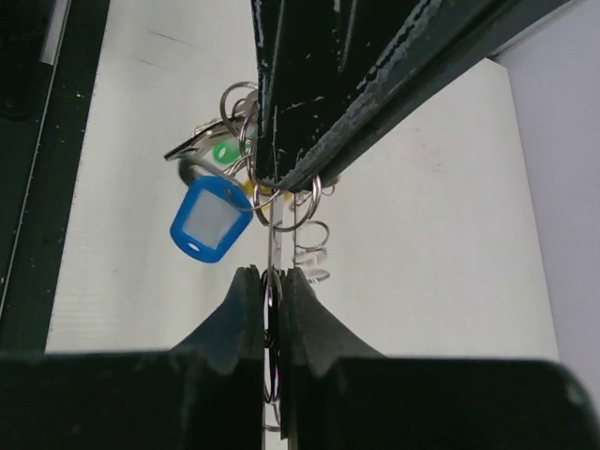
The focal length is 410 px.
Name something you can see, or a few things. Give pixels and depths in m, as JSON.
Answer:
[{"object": "blue tag", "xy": [206, 217], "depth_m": 0.131}, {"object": "green tag", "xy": [223, 152], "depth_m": 0.435}]

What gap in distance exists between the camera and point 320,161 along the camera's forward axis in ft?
0.340

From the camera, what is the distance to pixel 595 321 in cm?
61.0

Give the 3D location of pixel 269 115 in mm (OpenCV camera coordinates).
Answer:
(-8, -28, 104)

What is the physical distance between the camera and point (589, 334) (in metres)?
0.615

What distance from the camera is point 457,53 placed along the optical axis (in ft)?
0.278

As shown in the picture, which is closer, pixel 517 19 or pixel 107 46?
pixel 517 19

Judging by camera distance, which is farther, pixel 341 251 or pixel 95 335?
pixel 341 251

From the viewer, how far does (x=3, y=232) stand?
317mm

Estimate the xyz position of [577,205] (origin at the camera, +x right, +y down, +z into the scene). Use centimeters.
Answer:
(43.7, -3.0, 66.0)

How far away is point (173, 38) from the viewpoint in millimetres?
445

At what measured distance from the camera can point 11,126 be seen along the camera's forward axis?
33.8cm

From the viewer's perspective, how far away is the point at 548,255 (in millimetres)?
684

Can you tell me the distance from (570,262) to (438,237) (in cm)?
24.6

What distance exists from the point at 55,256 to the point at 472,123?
0.648 metres

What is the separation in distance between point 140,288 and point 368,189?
31.1 cm

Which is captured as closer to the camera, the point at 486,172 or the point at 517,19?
the point at 517,19

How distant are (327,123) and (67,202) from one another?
0.330 meters
